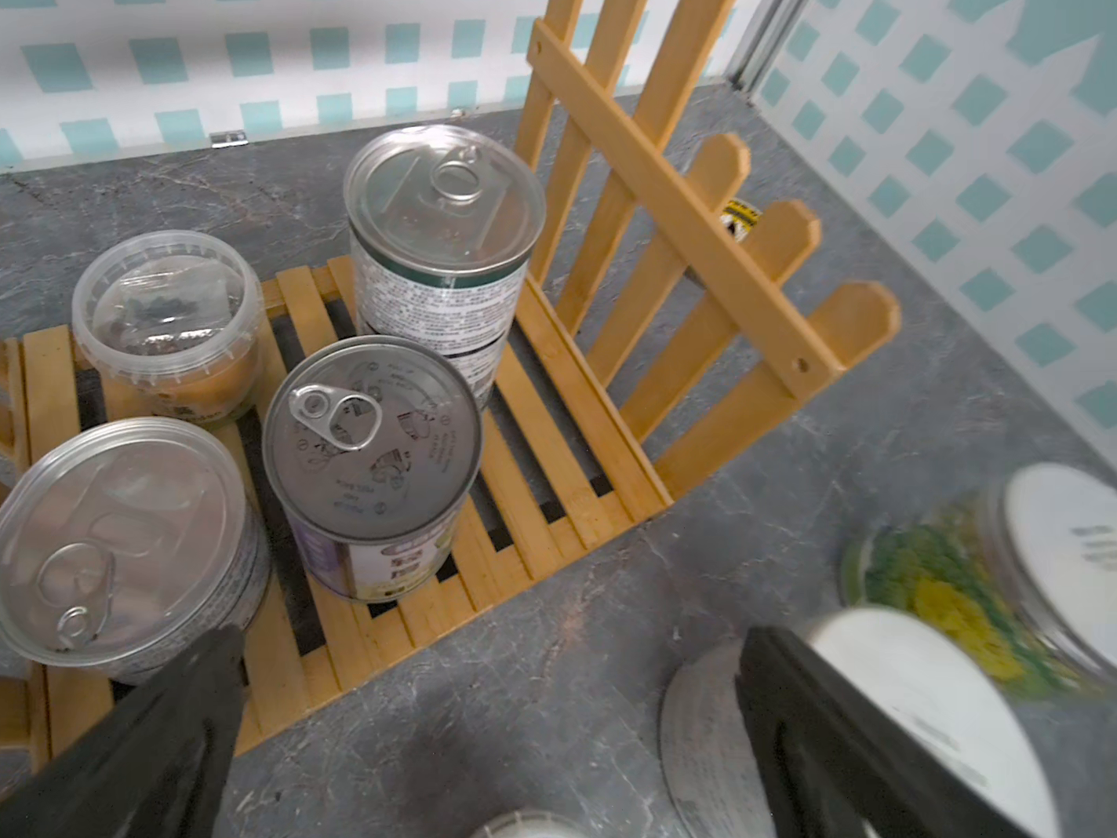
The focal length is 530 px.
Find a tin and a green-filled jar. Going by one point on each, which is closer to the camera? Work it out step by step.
Tin: at (376, 420), depth ≈ 18.5 cm
Green-filled jar: at (1039, 570), depth ≈ 21.0 cm
Comparison: 18.5 < 21.0
Answer: tin
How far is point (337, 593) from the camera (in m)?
0.218
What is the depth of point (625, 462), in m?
0.286
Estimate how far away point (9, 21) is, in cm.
31.9
